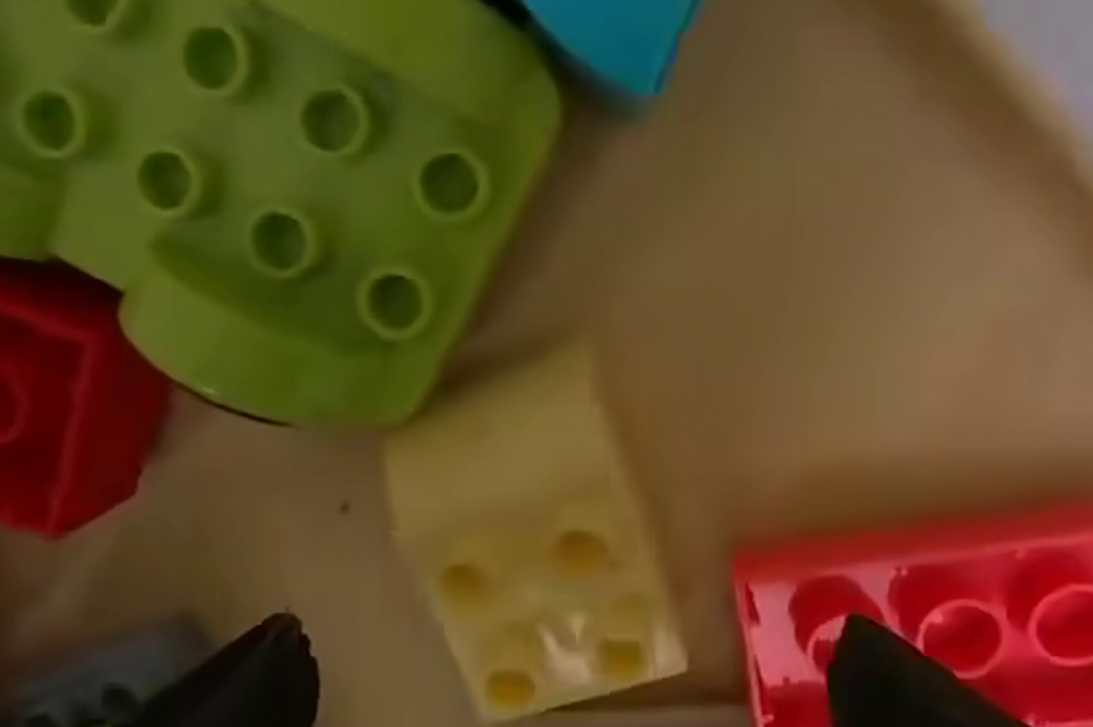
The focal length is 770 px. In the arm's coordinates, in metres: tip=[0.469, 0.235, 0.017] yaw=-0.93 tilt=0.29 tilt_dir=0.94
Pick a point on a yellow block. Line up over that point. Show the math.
Yellow block: at (537, 541)
Going straight down, the gripper lands at: (576, 598)
Gap right in the picture: about -0.006 m
Gap up in the picture: about 0.009 m
Picture right, in the arm's axes = (cos(yaw), sin(yaw)) = (cos(-0.93), sin(-0.93)) = (0.598, -0.802)
Picture up, in the arm's axes = (-sin(yaw), cos(yaw)) = (0.802, 0.598)
Move = gap right * picture right + gap up * picture up = -0.006 * (0.598, -0.802) + 0.009 * (0.802, 0.598) = (0.004, 0.010) m
Goal = tip + move = (0.469, 0.235) + (0.004, 0.010) = (0.473, 0.245) m
Distance to move = sqrt(0.004^2 + 0.010^2) = 0.011 m
Lined up before the move (within 0.02 m)? 0.011 < 0.02, so yes
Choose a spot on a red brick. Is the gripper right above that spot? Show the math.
Red brick: at (24, 391)
Going straight down, the gripper lands at: (576, 598)
Gap right in the picture: about -0.074 m
Gap up in the picture: about 0.031 m
Picture right, in the arm's axes = (cos(yaw), sin(yaw)) = (cos(-0.93), sin(-0.93)) = (0.598, -0.802)
Picture up, in the arm's axes = (-sin(yaw), cos(yaw)) = (0.802, 0.598)
Move = gap right * picture right + gap up * picture up = -0.074 * (0.598, -0.802) + 0.031 * (0.802, 0.598) = (-0.019, 0.078) m
Goal = tip + move = (0.469, 0.235) + (-0.019, 0.078) = (0.450, 0.313) m
Distance to move = sqrt((-0.019)^2 + 0.078^2) = 0.080 m
Lined up (within 0.02 m)? 0.080 >= 0.02, so no
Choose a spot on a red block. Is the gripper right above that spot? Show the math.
Red block: at (960, 619)
Going straight down, the gripper lands at: (576, 598)
Gap right in the picture: about 0.056 m
Gap up in the picture: about -0.004 m
Picture right, in the arm's axes = (cos(yaw), sin(yaw)) = (cos(-0.93), sin(-0.93)) = (0.598, -0.802)
Picture up, in the arm's axes = (-sin(yaw), cos(yaw)) = (0.802, 0.598)
Move = gap right * picture right + gap up * picture up = 0.056 * (0.598, -0.802) + (-0.004) * (0.802, 0.598) = (0.030, -0.047) m
Goal = tip + move = (0.469, 0.235) + (0.030, -0.047) = (0.499, 0.188) m
Distance to move = sqrt(0.030^2 + (-0.047)^2) = 0.056 m
Lined up (within 0.02 m)? 0.056 >= 0.02, so no
